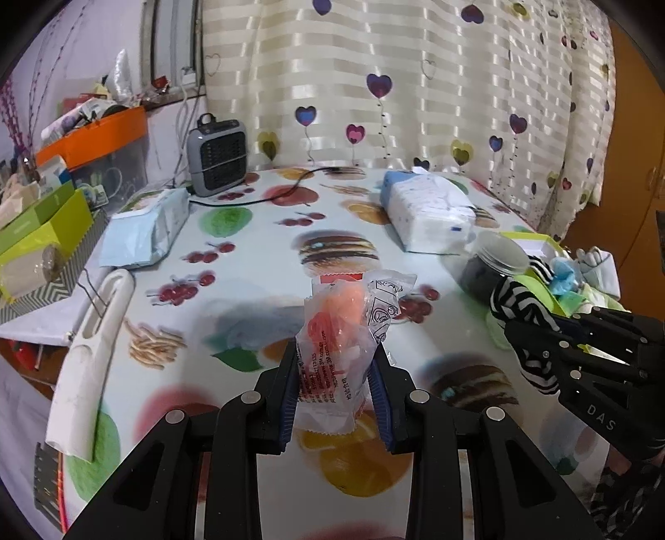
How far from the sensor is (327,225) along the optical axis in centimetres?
34.6

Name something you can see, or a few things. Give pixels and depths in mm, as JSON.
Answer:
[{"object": "fruit-print tablecloth", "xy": [249, 249], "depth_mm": 298}]

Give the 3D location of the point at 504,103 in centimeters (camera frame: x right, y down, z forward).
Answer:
(44.8, -46.4, 42.9)

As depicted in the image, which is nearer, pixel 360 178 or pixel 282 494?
pixel 282 494

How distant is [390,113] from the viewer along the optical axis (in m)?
0.51

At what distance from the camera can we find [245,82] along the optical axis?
0.38 m

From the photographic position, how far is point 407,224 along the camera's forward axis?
0.950ft

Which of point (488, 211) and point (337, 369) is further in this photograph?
point (488, 211)

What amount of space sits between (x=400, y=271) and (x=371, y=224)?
0.330 ft

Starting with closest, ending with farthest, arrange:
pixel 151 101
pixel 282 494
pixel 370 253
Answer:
pixel 282 494, pixel 370 253, pixel 151 101

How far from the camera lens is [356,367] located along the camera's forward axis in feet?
0.32

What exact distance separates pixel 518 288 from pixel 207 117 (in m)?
0.52

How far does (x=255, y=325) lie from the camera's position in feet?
0.72

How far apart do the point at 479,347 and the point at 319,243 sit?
216 mm

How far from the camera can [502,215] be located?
17.20 inches

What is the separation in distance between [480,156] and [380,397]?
2.385ft

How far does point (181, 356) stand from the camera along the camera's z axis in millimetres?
188

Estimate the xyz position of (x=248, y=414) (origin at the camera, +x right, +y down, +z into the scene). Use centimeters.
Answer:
(-2.5, 4.0, 6.8)
